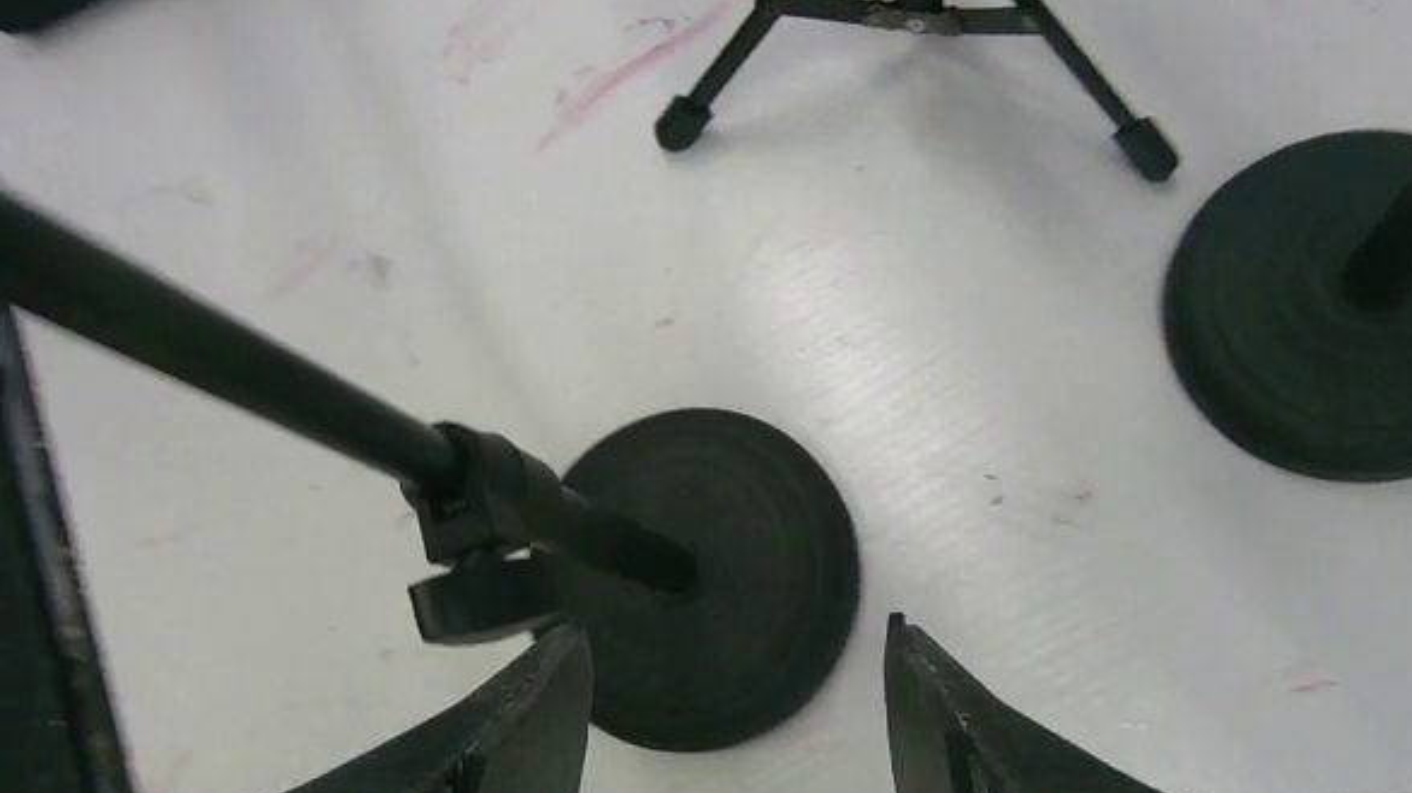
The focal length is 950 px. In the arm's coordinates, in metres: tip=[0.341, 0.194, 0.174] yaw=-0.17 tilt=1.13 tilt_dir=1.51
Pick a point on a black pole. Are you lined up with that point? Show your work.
Black pole: pixel (61, 275)
Going straight down, the gripper lands at: (881, 702)
Gap right in the picture ≈ -0.053 m
Gap up in the picture ≈ 0.033 m
Picture right, in the arm's axes = (cos(yaw), sin(yaw)) = (cos(-0.17), sin(-0.17)) = (0.986, -0.169)
Picture up, in the arm's axes = (-sin(yaw), cos(yaw)) = (0.169, 0.986)
Move = gap right * picture right + gap up * picture up = -0.053 * (0.986, -0.169) + 0.033 * (0.169, 0.986) = (-0.047, 0.041) m
Goal = tip + move = (0.341, 0.194) + (-0.047, 0.041) = (0.294, 0.235) m
Length of the move = sqrt((-0.047)^2 + 0.041^2) = 0.062 m
Lined up (within 0.02 m)? 0.062 >= 0.02, so no
